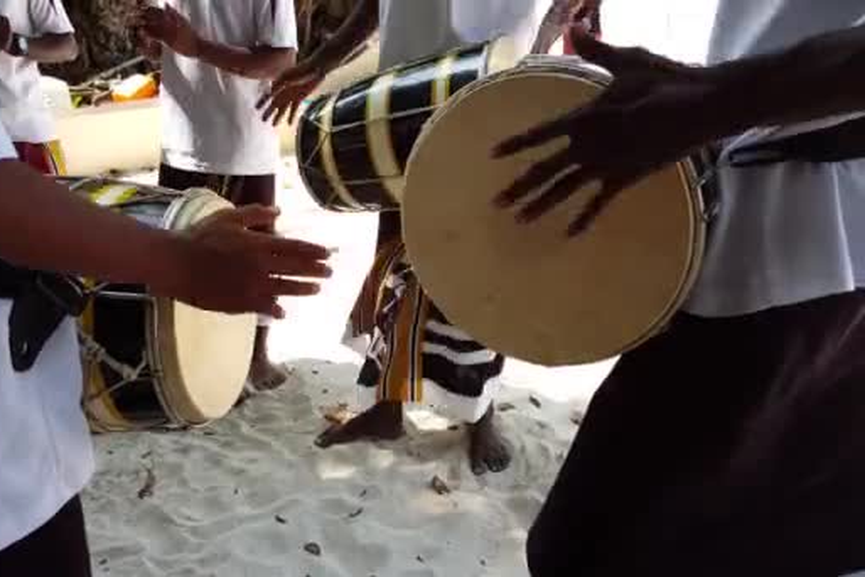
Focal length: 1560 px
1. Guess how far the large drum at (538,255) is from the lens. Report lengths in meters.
It's roughly 1.815 m from the lens.
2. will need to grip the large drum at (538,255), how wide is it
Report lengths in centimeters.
Somewhere near 36.0 cm.
